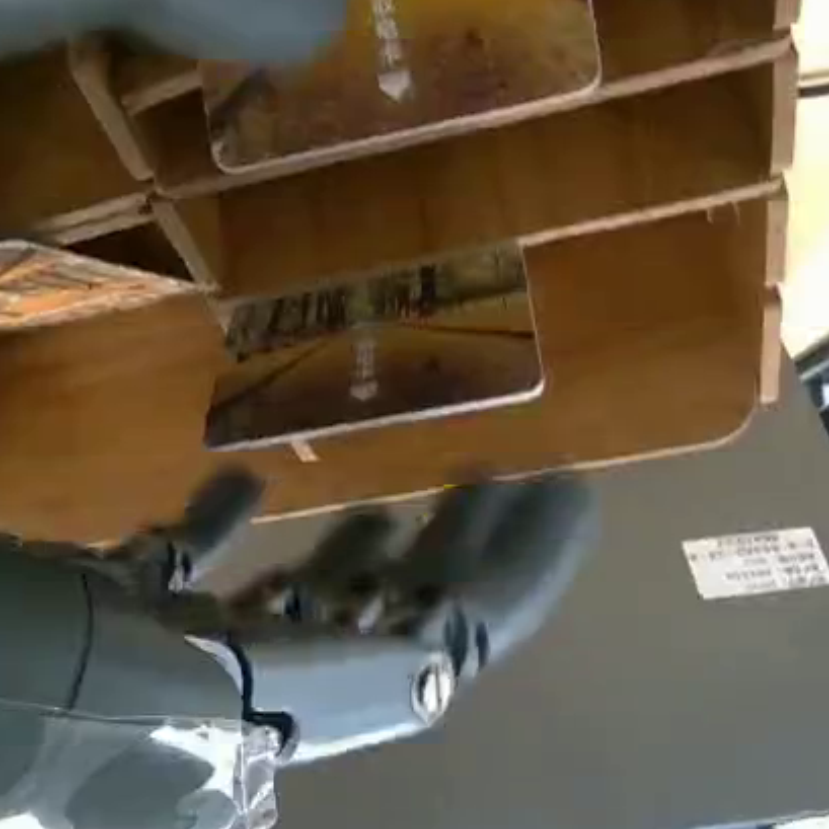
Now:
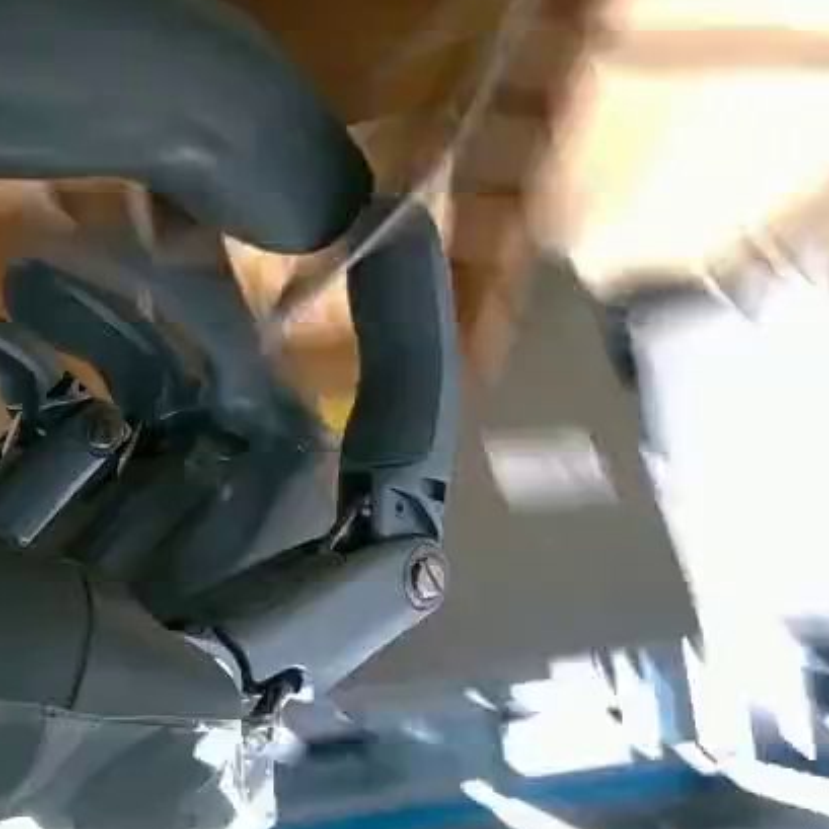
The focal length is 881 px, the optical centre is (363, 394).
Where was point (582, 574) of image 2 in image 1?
[800, 676]
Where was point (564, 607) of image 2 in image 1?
[779, 715]
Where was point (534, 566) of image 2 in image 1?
[739, 666]
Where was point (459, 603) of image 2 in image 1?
[651, 709]
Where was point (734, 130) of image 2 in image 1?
out of view
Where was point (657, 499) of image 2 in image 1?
out of view
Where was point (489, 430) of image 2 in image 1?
[679, 510]
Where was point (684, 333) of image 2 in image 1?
out of view
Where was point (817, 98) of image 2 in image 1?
out of view
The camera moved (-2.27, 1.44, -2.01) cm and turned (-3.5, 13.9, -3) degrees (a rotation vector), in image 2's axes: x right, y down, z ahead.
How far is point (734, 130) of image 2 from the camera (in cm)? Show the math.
In image 1: out of view, so can't triangulate
Depth ≈ 44.0 cm
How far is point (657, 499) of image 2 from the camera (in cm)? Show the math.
In image 1: out of view, so can't triangulate
Depth ≈ 46.6 cm
